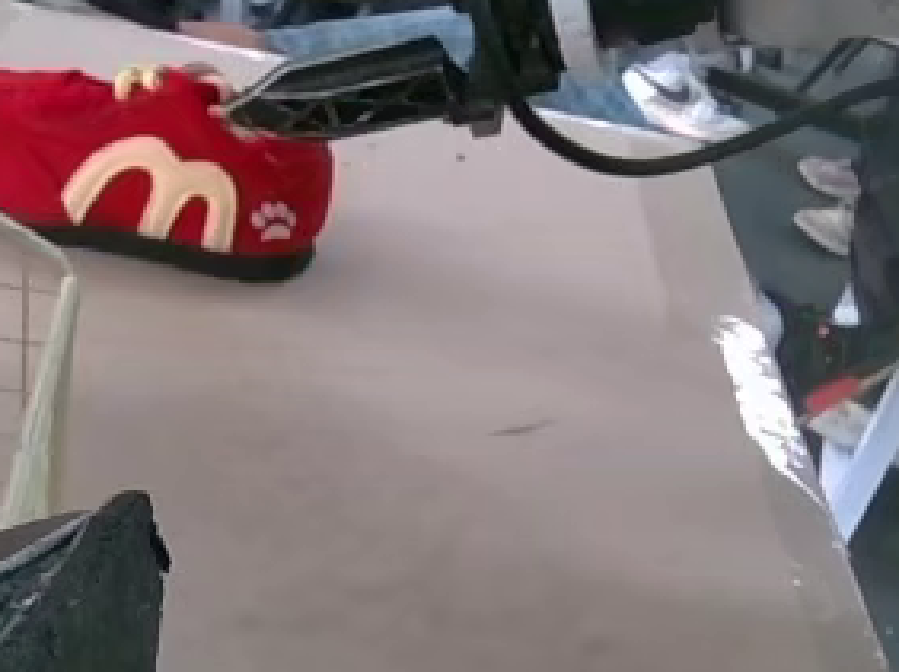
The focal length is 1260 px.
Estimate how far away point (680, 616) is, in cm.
36.4
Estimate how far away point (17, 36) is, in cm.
62.0
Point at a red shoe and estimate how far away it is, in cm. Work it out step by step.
Position in the image: (116, 186)
Endpoints: (101, 245), (138, 67)
Size in the image = sqrt((138 - 101)^2 + (245 - 67)^2) = 182 px
Actual size: about 6.7 cm
Depth = focal length * actual size / size in the image = 1260 * 6.7 / 182 = 46.4 cm
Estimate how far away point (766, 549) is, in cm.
39.6
